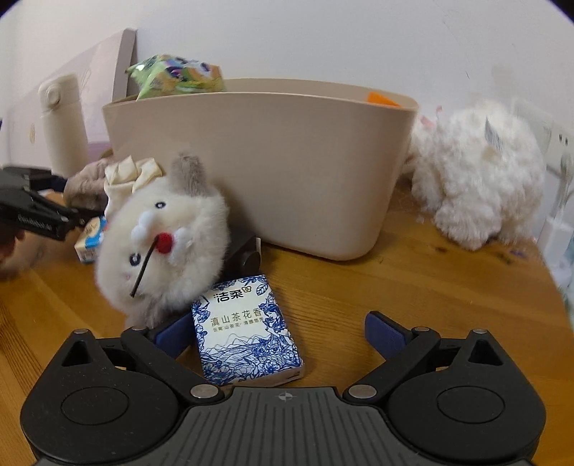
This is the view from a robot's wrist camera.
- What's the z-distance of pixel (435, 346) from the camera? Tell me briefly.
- 7.7 cm.
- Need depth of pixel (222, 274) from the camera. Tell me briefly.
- Roughly 15.3 cm.
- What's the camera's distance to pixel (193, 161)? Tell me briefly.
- It's roughly 14.3 cm from the lens.
